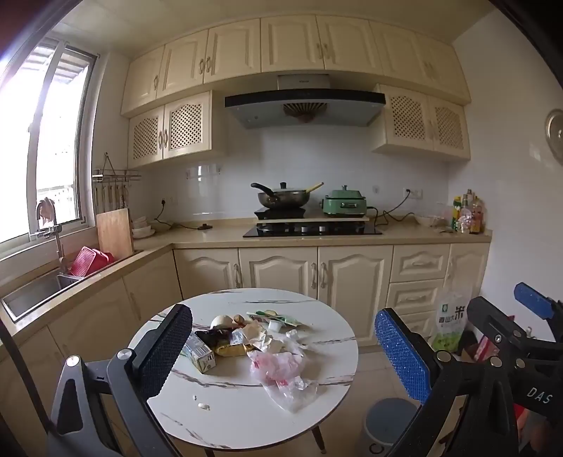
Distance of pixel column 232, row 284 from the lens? 1.17 m.
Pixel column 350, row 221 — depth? 1.17 m.
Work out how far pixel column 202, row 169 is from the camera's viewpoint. 1.60 m.
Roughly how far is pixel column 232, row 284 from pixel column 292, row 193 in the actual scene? 0.61 m.
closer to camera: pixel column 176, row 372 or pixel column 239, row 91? Pixel column 176, row 372.
